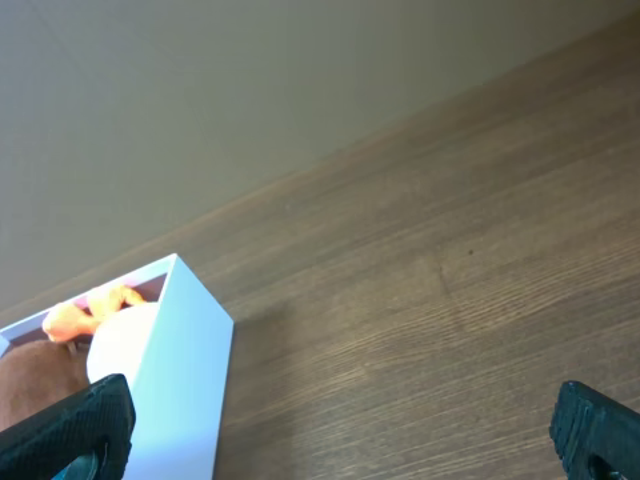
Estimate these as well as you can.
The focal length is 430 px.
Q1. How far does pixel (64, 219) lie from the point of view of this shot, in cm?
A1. 63.9 cm

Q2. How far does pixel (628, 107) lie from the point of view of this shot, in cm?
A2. 39.7 cm

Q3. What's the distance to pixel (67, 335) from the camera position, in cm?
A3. 37.6 cm

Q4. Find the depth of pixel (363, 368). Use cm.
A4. 30.6 cm

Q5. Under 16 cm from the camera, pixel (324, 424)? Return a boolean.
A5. false

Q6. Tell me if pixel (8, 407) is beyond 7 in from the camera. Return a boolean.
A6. true

